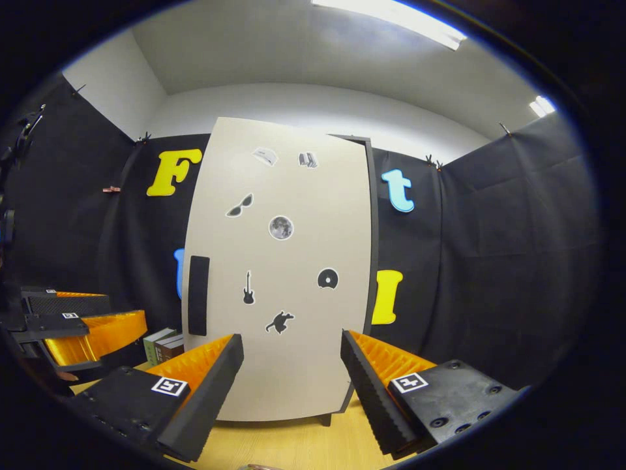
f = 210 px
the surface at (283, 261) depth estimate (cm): 37.7
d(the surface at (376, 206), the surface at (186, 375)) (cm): 44.7
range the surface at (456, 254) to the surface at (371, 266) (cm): 84.7
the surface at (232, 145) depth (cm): 41.3
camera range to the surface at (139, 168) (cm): 79.2
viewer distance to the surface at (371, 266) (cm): 40.6
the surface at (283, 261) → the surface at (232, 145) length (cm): 31.9
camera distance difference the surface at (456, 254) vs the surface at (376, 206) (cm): 49.3
